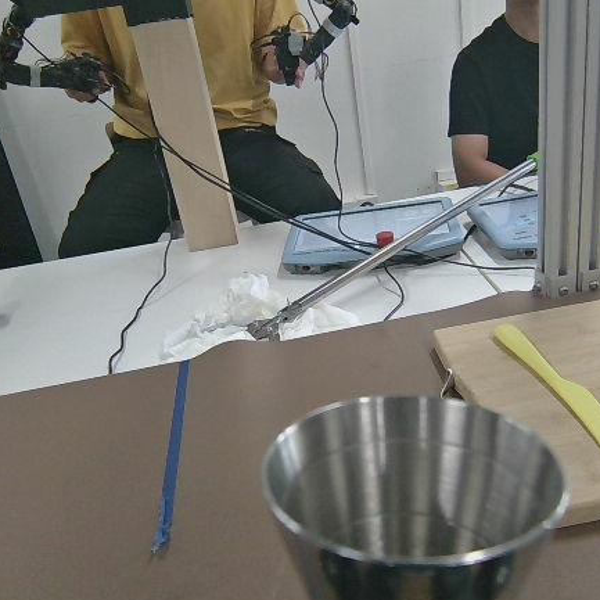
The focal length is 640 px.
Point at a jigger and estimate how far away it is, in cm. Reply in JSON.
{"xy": [416, 507], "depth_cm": 24.8}
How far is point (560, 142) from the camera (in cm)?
57.4
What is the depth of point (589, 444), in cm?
43.3
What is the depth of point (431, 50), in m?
2.396
